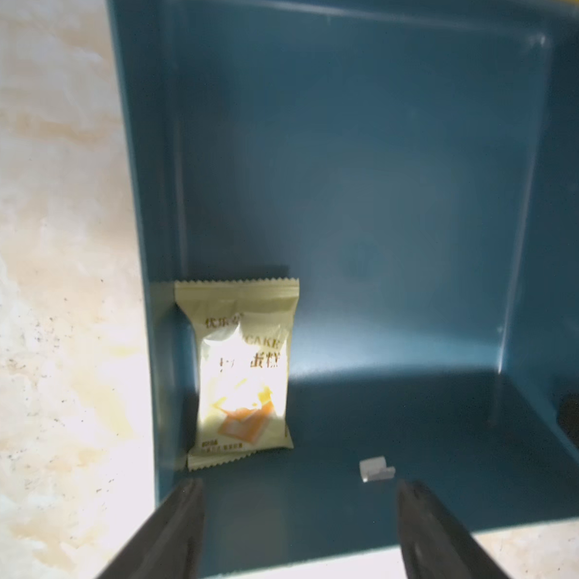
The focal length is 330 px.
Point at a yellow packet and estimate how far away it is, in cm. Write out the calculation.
Location: (239, 315)
Edge pixels: (236, 281), (241, 457)
Span in the image = √((241 - 236)² + (457 - 281)²) = 176 px
Actual span ≈ 9.6 cm
Distance from the camera = focal length × actual span / span in the image = 330 × 9.6 / 176 = 18.0 cm
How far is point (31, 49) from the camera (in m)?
0.19
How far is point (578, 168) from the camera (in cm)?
16.3
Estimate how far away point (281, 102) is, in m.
0.16
